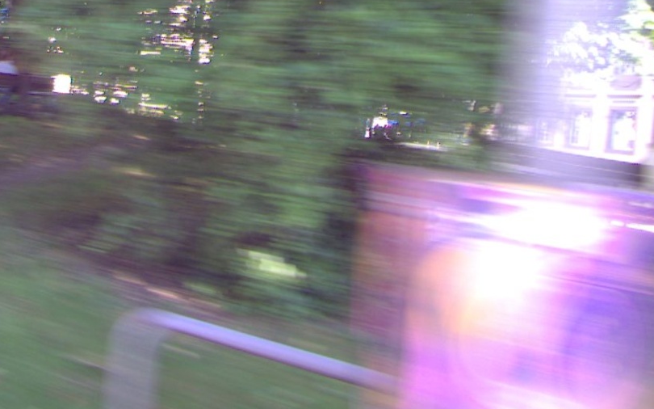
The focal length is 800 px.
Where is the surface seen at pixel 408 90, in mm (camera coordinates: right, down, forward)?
(433, -602, 4483)

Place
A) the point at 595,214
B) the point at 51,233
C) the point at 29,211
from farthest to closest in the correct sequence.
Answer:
the point at 29,211, the point at 51,233, the point at 595,214

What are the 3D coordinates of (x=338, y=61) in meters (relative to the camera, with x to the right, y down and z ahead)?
(0.06, -0.74, 4.29)

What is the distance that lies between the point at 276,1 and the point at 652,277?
9.19ft

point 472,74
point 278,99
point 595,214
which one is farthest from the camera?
point 472,74

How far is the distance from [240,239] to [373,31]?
5.64ft

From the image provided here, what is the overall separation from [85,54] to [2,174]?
17.5ft

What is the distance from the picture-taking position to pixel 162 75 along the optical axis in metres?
4.22

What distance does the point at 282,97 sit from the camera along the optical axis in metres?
4.10

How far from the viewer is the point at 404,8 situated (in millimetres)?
4612

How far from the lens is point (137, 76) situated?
432cm

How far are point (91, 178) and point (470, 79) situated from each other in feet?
18.6

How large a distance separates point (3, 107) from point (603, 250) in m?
15.1

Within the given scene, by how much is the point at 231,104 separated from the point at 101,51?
2.63 feet

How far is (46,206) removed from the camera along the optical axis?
23.3 feet

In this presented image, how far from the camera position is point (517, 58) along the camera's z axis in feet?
17.3

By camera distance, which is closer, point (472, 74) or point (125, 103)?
point (125, 103)

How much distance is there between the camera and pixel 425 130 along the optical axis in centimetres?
444

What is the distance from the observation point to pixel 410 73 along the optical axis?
4151mm

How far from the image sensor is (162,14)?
4753 mm

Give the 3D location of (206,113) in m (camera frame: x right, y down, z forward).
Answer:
(-0.64, -0.46, 4.15)

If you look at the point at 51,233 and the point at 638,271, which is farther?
the point at 51,233

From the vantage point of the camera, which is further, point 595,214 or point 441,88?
point 441,88
